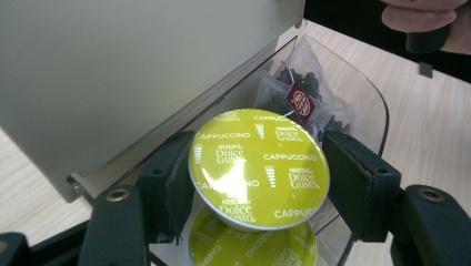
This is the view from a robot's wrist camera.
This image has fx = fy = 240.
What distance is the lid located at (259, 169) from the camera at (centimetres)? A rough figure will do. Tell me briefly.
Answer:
The range from the camera to the lid located at (259, 169) is 8 centimetres.
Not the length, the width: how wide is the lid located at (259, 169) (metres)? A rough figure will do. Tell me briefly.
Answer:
The real-world width of the lid located at (259, 169) is close to 0.05 metres.
